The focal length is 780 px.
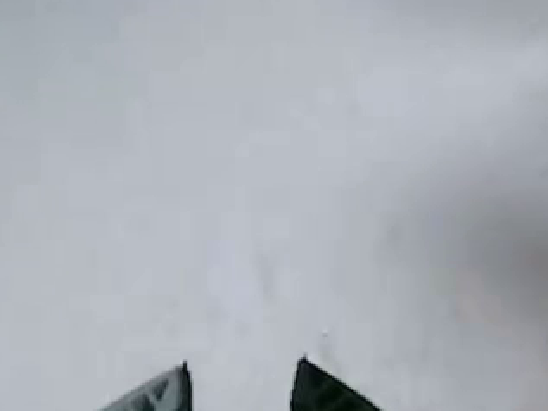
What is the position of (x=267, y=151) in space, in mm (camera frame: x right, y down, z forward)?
(-3, -21, 302)

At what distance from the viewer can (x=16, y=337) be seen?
0.27m

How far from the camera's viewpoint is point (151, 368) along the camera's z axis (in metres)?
0.25

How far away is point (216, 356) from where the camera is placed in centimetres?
24.5

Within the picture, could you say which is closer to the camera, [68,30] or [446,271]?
[446,271]

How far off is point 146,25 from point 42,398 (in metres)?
0.20

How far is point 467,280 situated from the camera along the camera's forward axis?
0.24 m

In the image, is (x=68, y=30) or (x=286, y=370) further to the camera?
(x=68, y=30)

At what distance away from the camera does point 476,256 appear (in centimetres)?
24.9

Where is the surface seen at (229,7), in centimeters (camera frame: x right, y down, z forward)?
(-2.1, -9.3, 37.3)

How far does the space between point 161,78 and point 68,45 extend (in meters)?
0.07

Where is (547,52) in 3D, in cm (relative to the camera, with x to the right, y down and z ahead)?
(10.3, -5.7, 30.4)

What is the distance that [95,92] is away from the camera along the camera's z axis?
0.35m

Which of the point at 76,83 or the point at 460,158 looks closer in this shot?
the point at 460,158

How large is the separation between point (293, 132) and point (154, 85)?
7.7 cm

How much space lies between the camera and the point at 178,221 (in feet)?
0.94

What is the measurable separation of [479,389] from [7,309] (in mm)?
165

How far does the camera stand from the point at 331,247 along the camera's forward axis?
264 mm

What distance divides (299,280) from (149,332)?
53 millimetres

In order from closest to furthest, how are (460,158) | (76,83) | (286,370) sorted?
1. (286,370)
2. (460,158)
3. (76,83)

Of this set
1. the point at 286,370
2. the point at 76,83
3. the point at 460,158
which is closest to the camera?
the point at 286,370

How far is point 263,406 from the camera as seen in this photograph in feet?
0.75

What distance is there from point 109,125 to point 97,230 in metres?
0.06
